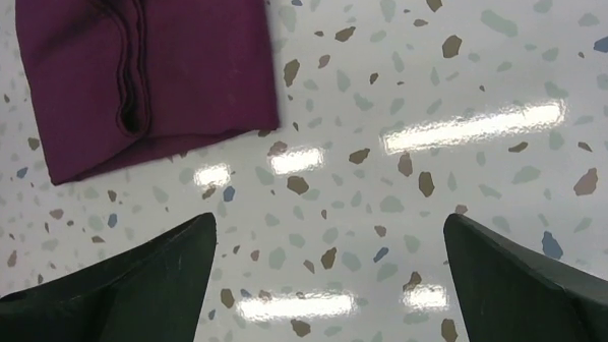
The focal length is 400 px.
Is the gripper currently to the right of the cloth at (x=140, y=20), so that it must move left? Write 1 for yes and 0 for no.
1

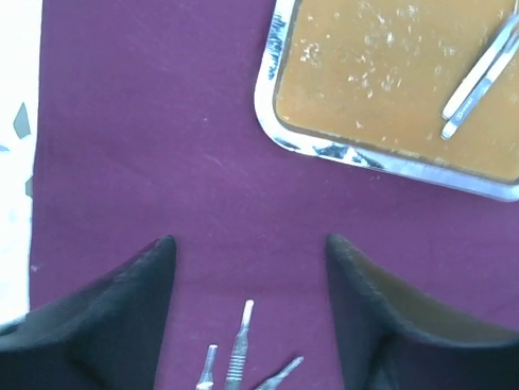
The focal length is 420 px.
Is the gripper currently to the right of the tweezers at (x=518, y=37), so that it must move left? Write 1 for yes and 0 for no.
0

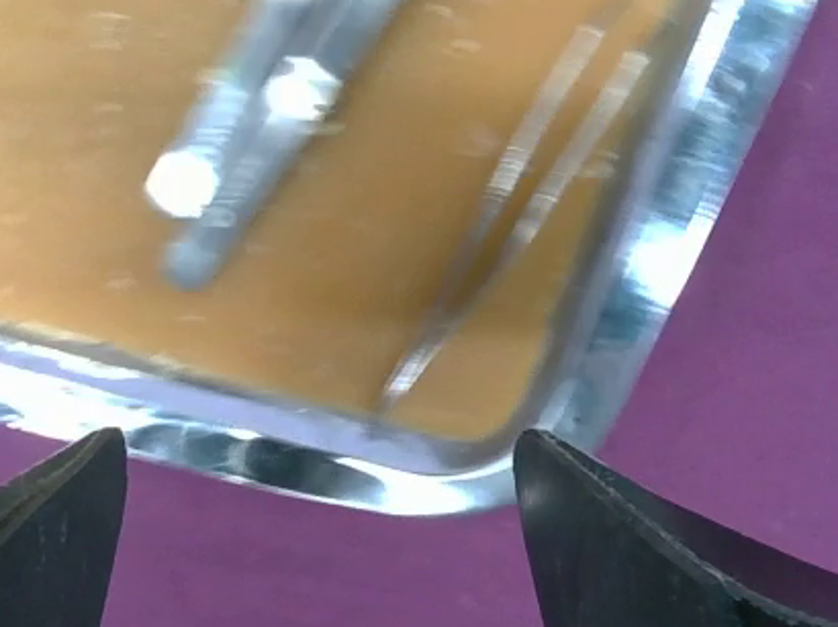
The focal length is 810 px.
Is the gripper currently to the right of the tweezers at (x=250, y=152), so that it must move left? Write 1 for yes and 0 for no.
1

